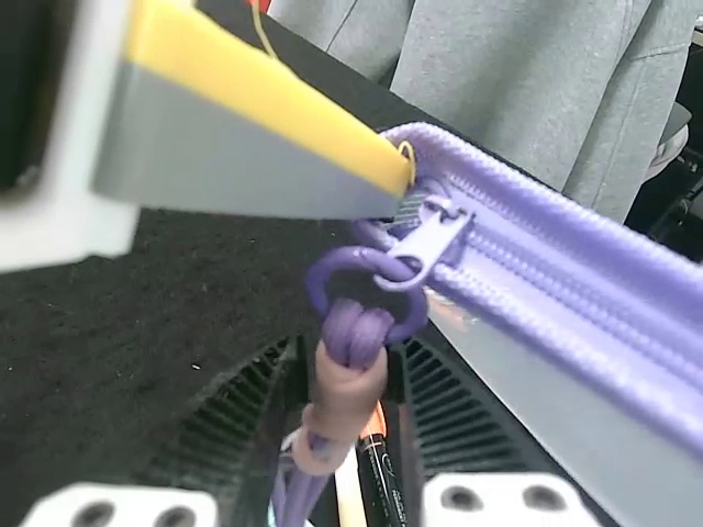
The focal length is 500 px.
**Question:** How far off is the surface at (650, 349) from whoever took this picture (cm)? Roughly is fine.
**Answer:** Its depth is about 9cm.

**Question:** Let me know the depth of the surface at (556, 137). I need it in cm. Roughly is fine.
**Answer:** Approximately 62cm.

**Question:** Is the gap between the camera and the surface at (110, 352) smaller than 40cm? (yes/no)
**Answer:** yes

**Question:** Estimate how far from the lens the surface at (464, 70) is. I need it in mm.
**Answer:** 649mm from the camera.

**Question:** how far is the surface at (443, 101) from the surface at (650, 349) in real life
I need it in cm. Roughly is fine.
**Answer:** Best guess: 64cm.

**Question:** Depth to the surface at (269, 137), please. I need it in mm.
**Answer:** About 67mm.

